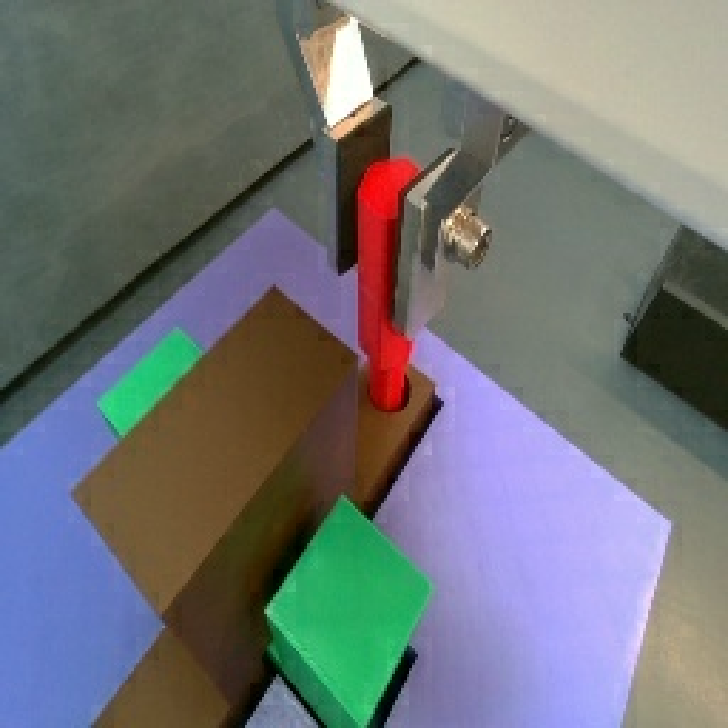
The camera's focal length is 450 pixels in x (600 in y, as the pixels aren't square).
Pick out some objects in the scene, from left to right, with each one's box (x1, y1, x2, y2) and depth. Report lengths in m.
1. brown block: [74, 290, 358, 705], 0.088 m
2. brown block: [94, 628, 233, 728], 0.130 m
3. green block: [97, 327, 202, 438], 0.128 m
4. green block: [264, 498, 432, 728], 0.101 m
5. brown block: [353, 367, 438, 515], 0.179 m

